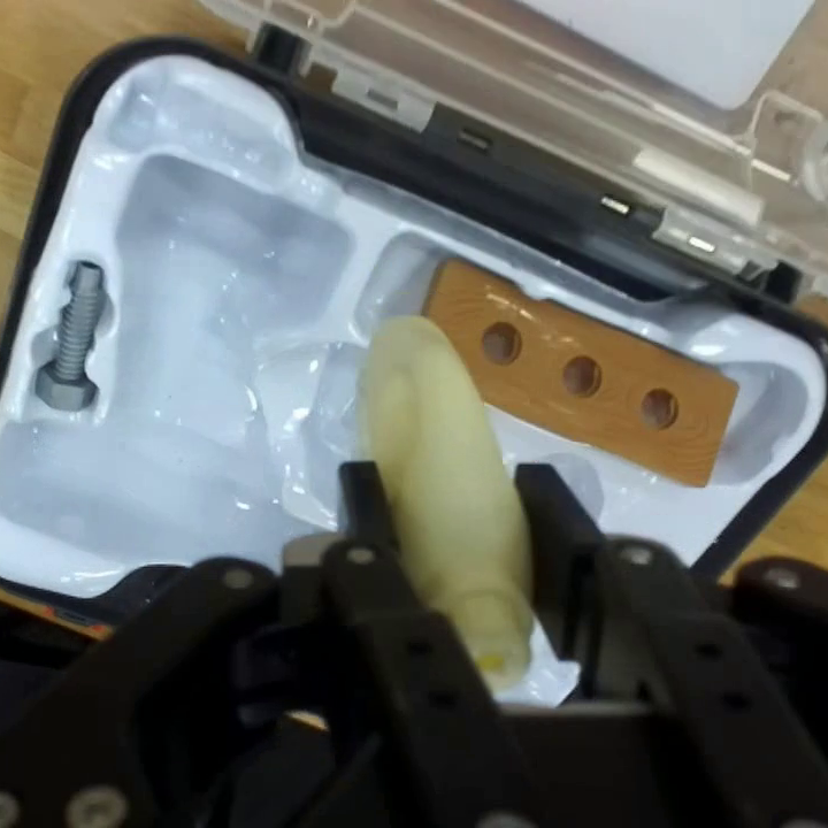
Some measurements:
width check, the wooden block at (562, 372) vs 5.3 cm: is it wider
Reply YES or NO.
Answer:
NO
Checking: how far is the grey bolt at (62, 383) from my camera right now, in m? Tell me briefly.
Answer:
The depth of the grey bolt at (62, 383) is 0.277 m.
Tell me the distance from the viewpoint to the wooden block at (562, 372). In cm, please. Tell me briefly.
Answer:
The depth of the wooden block at (562, 372) is 28.3 cm.
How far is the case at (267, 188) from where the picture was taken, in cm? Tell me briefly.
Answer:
Relative to the camera, the case at (267, 188) sits at a depth of 25.7 cm.
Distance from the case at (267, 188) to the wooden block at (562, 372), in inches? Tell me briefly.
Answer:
The Euclidean distance from the wooden block at (562, 372) to the case at (267, 188) measures 4.5 in.
